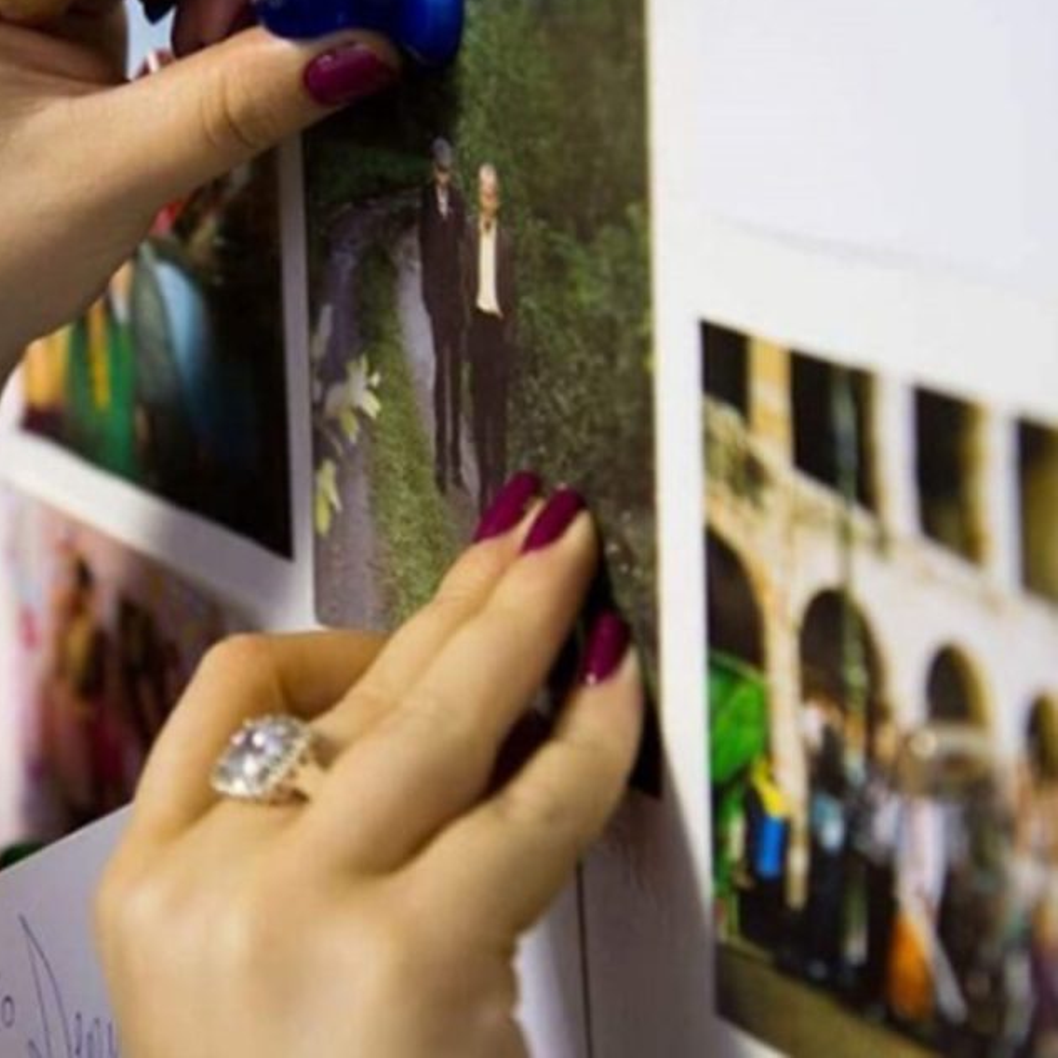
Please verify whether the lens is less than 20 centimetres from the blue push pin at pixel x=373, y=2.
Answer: No.
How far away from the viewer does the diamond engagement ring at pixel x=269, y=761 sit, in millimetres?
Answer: 487 millimetres.
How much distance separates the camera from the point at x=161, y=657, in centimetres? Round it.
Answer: 64 centimetres.
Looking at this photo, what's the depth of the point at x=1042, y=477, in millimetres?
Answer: 428 millimetres.
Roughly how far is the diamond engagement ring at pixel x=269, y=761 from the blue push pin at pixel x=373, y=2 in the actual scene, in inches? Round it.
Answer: 5 inches.
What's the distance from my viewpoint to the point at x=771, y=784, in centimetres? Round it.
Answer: 47 centimetres.
